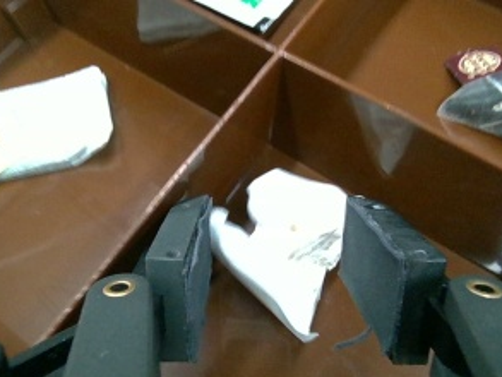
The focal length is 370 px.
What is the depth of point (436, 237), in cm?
13.1
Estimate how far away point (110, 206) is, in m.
0.138
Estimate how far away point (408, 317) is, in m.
0.068
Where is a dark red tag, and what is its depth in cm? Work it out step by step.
Location: (473, 64)
Edges: (451, 71), (500, 55)
Apparent size = √((500 - 451)² + (71 - 55)²) = 52 px
Real size ≈ 2.1 cm
Distance = focal length × real size / apparent size = 370 × 2.1 / 52 = 14.9 cm
